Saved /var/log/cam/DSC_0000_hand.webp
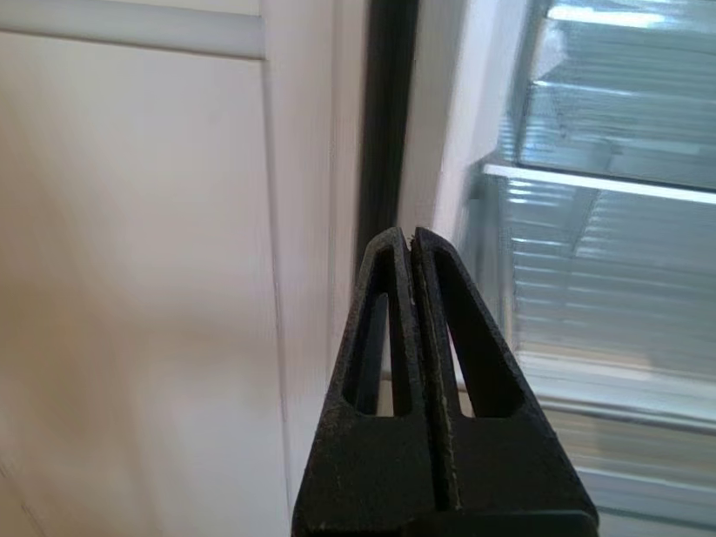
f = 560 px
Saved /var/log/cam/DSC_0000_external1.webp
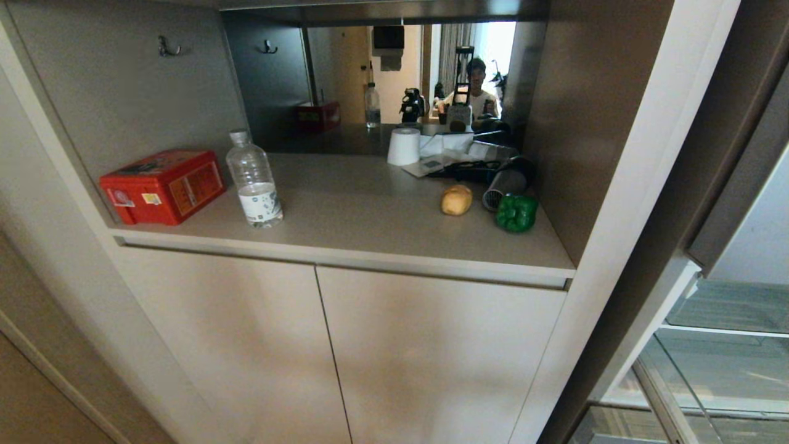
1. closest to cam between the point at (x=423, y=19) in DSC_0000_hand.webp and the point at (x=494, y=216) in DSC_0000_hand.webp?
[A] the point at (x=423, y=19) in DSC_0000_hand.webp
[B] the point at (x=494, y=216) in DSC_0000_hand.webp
[A]
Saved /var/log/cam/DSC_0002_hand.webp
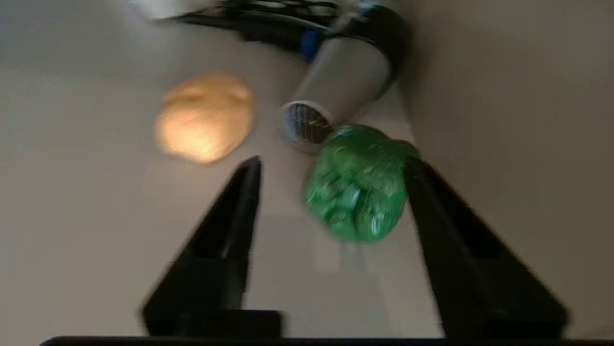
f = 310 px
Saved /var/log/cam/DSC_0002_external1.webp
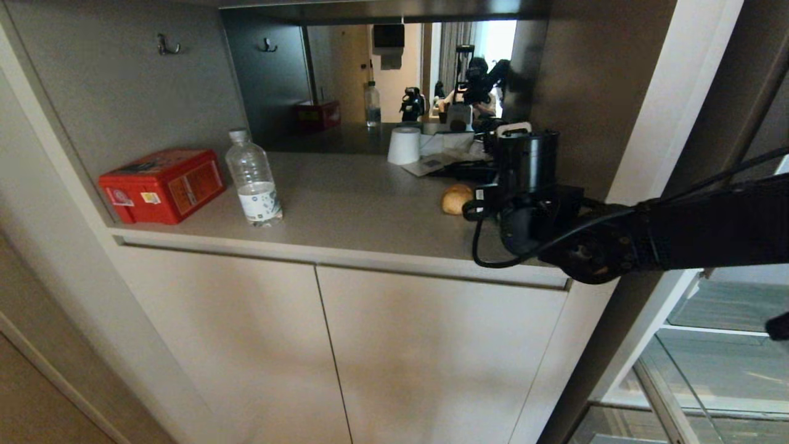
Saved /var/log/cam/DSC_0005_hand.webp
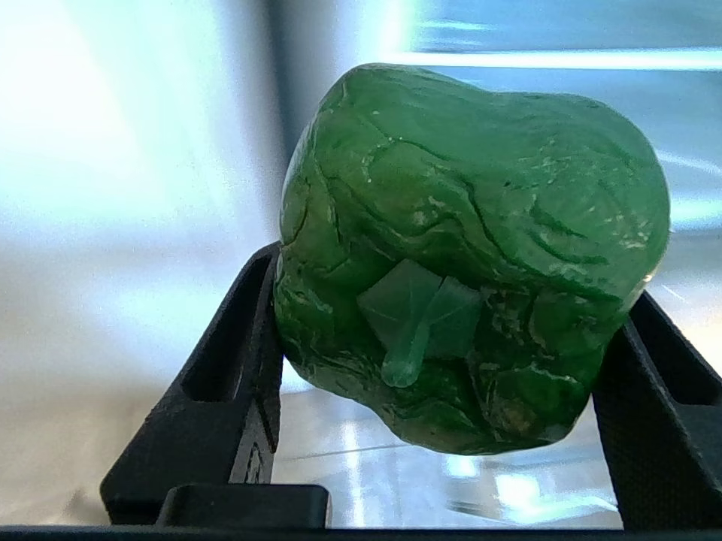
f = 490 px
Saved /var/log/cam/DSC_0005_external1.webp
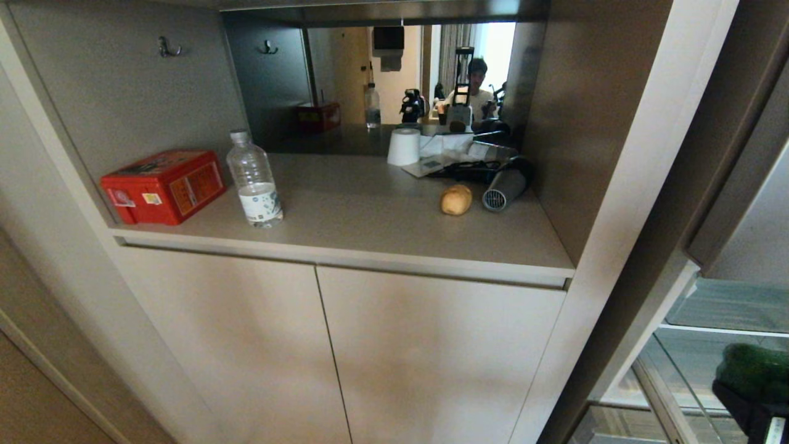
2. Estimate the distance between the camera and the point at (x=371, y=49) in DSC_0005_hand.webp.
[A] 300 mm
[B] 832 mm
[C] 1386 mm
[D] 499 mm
[A]
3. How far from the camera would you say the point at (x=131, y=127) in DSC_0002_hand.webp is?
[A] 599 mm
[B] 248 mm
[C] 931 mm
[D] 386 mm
[B]
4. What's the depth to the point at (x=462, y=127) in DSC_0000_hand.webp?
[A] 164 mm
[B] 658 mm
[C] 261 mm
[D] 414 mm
[D]
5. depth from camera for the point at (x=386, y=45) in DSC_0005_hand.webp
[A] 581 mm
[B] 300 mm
[B]
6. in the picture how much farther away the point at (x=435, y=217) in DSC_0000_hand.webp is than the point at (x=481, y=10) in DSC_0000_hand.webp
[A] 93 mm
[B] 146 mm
[A]
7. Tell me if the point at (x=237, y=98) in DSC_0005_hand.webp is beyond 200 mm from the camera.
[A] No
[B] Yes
[B]
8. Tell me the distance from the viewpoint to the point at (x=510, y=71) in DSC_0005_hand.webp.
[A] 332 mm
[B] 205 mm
[A]
